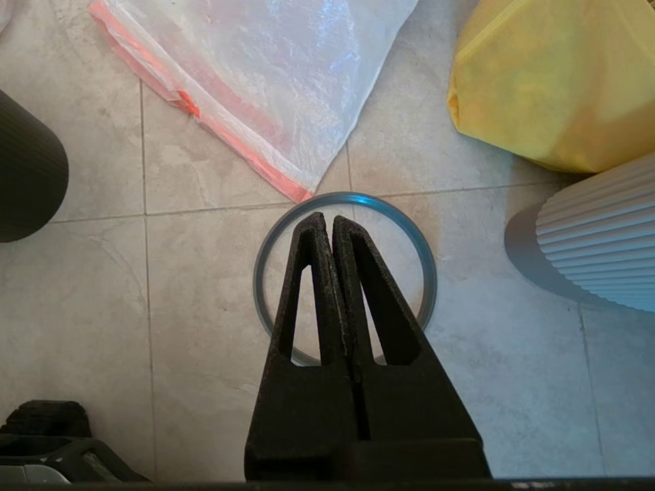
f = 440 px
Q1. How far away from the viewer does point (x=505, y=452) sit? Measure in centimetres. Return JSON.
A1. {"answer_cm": 61.5}

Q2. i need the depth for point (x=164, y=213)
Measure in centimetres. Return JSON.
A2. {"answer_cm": 62.4}

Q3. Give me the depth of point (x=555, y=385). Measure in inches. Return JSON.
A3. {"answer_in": 24.9}

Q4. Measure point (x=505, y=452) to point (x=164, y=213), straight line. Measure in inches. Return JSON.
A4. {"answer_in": 23.3}

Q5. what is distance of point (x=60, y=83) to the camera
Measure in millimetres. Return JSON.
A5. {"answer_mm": 634}

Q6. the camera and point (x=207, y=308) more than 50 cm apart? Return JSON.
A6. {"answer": true}

